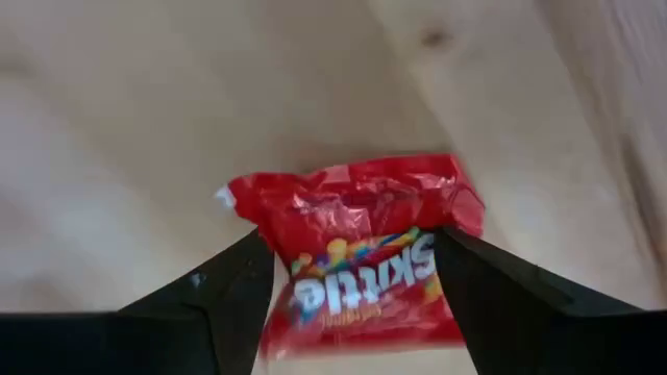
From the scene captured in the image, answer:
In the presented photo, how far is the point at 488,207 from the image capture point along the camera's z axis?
0.354 feet

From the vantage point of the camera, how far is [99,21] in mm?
93

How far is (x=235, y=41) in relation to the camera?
0.092 meters

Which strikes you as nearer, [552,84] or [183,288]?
[183,288]

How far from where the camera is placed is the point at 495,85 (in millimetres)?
90

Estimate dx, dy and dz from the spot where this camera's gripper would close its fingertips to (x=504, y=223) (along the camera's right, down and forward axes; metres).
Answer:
(0.046, -0.007, 0.001)

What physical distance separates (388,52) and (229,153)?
0.187ft

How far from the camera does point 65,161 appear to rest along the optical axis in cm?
11.7

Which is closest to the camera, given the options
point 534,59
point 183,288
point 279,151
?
point 183,288

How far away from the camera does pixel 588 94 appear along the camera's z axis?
0.291 ft

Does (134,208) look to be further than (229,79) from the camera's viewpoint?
Yes

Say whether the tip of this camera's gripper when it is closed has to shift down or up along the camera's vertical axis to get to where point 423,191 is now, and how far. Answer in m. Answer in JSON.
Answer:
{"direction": "up", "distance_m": 0.017}

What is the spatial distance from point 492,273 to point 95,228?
0.456 ft

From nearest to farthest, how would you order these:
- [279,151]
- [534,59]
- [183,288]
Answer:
[183,288] → [534,59] → [279,151]

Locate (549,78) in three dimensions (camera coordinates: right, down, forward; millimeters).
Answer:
(57, -28, 88)

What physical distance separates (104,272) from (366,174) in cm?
12.1

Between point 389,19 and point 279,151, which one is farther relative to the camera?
point 279,151

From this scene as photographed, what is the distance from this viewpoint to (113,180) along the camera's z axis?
0.388 ft

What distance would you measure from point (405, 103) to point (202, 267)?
67mm

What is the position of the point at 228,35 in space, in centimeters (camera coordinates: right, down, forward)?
(-2.8, -4.1, 9.1)

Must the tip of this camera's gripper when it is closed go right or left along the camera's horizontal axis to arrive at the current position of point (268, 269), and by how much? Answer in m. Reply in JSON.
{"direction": "left", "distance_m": 0.028}

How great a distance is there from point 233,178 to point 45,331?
79 mm

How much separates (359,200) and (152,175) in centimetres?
7.2

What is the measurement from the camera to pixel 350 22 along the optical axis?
87 mm

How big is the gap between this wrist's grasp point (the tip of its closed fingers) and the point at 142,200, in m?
0.081

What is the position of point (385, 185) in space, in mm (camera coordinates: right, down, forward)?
(15, 0, 98)

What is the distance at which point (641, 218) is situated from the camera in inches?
4.10
